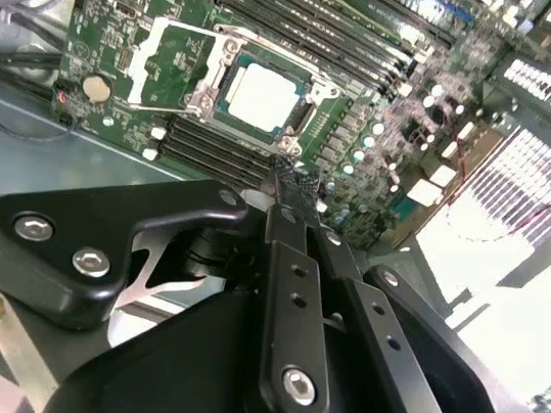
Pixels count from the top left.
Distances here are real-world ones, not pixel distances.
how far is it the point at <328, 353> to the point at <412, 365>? 1.6 cm
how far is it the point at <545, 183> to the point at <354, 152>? 13.1 cm
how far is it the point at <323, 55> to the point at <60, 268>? 26.6 cm
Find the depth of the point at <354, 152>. 33.2 cm
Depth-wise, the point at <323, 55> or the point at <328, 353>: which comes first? the point at <328, 353>
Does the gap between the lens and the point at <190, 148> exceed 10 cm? yep
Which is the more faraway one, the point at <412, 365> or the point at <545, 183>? the point at <545, 183>
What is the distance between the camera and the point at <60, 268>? 6.4 cm
